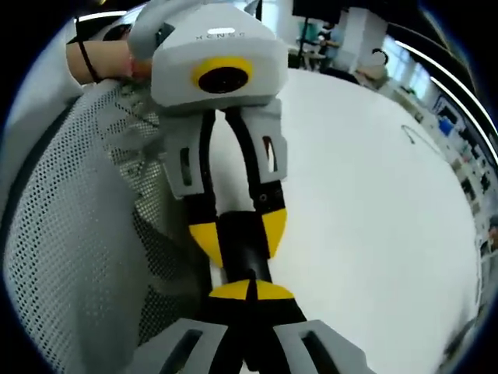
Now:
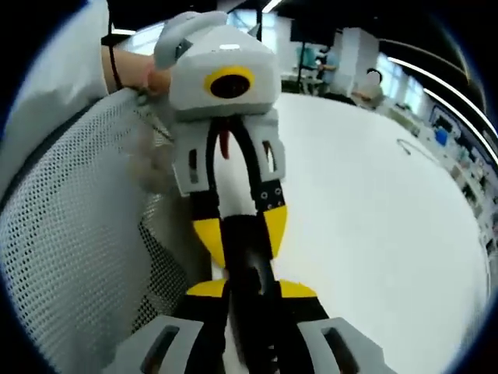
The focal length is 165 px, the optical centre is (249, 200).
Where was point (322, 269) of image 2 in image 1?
[318, 269]
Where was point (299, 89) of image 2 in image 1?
[300, 62]
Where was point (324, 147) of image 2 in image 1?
[327, 133]
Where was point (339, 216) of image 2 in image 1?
[338, 213]
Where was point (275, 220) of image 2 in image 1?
[274, 223]
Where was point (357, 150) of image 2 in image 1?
[361, 137]
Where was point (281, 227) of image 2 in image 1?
[279, 229]
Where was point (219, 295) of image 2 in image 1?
on the gripper
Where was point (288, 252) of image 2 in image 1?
[285, 251]
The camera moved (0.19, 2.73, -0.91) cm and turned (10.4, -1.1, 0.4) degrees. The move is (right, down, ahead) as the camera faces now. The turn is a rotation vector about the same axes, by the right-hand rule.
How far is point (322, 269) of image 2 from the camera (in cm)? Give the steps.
In image 1: (318, 269)
Lens distortion: too large to triangulate
Depth by eye ≈ 14.1 cm
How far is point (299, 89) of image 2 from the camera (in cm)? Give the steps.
In image 1: (300, 62)
Lens distortion: too large to triangulate
Depth by eye ≈ 171.5 cm
